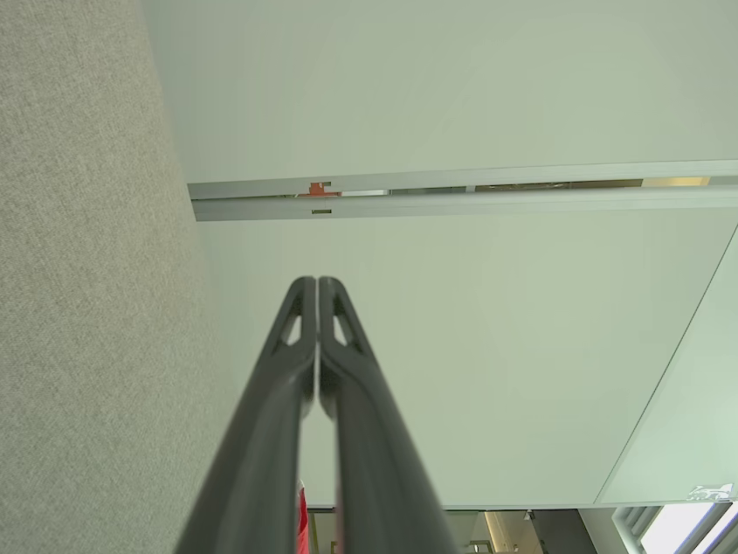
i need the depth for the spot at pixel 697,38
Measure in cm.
About 65.7 cm.
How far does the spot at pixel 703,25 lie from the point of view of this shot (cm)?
About 64.7 cm.
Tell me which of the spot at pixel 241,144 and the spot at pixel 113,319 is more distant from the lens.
The spot at pixel 241,144.
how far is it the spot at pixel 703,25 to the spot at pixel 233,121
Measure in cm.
About 69.7 cm.
